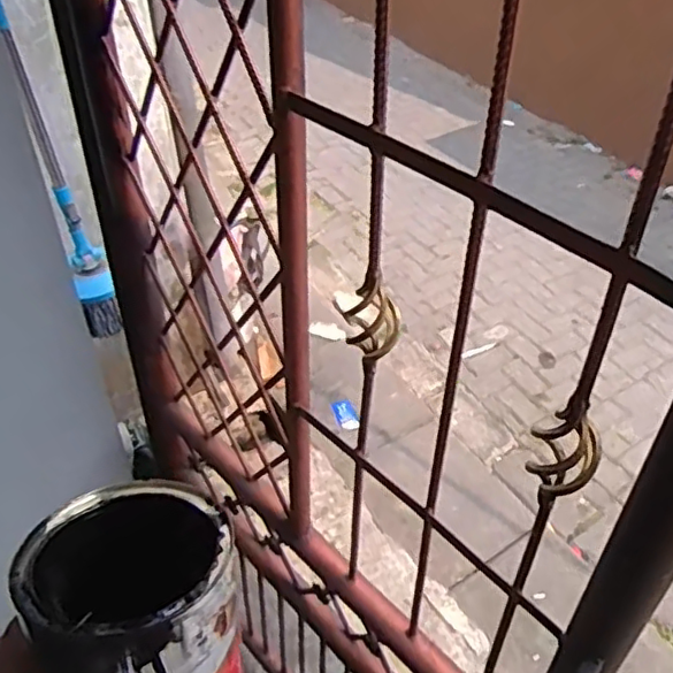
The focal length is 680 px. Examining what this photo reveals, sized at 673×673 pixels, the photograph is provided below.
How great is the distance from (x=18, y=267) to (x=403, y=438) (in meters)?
1.568

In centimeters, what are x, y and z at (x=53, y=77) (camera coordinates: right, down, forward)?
(-65.1, -60.0, 160.4)

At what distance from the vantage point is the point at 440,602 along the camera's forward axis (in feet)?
6.460

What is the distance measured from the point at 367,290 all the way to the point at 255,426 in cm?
225.5

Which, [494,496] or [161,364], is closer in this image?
[161,364]

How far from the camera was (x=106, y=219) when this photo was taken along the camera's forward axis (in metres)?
1.057

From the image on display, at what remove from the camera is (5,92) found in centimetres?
104.3

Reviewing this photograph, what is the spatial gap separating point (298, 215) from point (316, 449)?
5.543 feet

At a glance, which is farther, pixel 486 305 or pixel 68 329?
pixel 486 305

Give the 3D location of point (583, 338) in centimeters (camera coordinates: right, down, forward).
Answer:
(102.3, 0.9, 273.8)

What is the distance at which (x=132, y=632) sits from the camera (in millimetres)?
299

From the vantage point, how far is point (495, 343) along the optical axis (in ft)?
9.169

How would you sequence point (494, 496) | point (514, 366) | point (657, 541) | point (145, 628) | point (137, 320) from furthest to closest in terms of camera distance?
point (514, 366), point (494, 496), point (137, 320), point (657, 541), point (145, 628)

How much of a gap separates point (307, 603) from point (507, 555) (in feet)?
4.118

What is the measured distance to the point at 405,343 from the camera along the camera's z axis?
2.876 meters

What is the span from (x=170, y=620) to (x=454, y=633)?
177.3cm

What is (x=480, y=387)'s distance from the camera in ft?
8.754

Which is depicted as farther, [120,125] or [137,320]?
[137,320]

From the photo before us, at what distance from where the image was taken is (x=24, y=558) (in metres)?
0.337

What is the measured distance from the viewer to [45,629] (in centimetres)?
30.2

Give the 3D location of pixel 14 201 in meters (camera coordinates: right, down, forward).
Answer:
(-0.526, -0.222, 1.148)

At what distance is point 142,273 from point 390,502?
4.702 ft

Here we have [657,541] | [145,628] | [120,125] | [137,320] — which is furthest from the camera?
[137,320]
